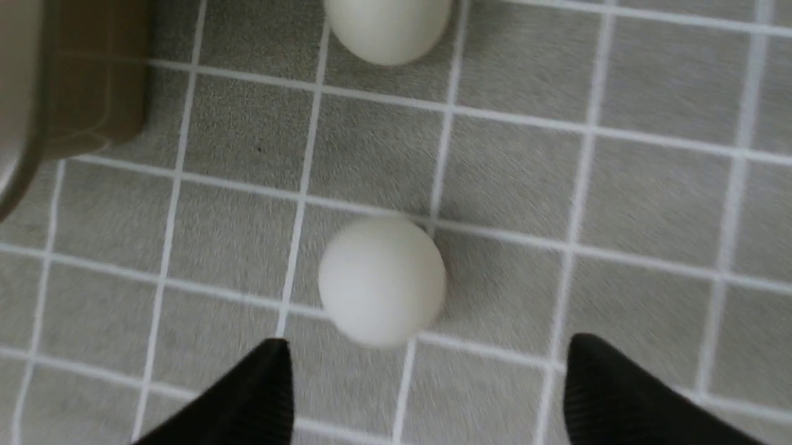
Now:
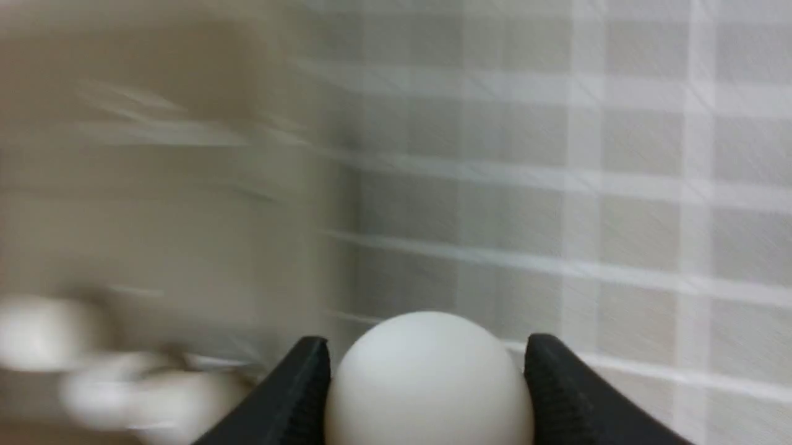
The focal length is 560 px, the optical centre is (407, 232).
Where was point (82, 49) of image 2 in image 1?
out of view
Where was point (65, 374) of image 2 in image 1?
out of view
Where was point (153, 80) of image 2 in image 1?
out of view
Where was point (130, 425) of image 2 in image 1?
out of view
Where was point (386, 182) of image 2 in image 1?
out of view
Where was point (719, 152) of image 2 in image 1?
out of view
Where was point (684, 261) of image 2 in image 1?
out of view
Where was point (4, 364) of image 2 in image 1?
out of view
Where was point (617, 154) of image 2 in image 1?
out of view
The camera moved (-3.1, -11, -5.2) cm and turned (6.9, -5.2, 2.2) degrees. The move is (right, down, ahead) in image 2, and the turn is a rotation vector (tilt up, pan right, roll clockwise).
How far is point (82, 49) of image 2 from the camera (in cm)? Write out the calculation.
Match in image 1: out of view, so can't triangulate
Depth ≈ 32.1 cm
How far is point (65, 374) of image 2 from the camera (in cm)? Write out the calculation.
Match in image 1: out of view, so can't triangulate
Depth ≈ 31.6 cm
